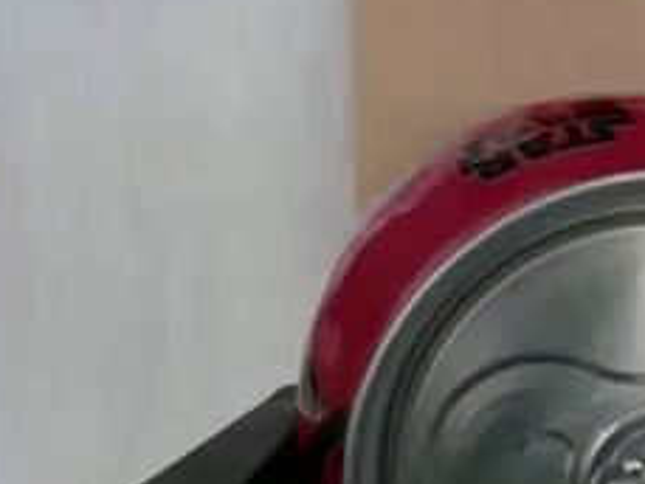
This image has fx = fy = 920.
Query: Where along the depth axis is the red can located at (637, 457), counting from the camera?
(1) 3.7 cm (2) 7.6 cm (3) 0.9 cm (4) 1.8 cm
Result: 2
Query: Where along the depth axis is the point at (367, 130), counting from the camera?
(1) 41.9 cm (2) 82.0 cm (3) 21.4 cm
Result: 3
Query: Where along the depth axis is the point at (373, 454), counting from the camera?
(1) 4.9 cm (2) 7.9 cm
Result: 2
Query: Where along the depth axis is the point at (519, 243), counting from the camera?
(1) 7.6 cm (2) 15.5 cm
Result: 1
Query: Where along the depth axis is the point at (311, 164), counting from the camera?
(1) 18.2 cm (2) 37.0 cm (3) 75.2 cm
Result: 2
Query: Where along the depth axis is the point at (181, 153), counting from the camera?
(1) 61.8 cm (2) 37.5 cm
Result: 2
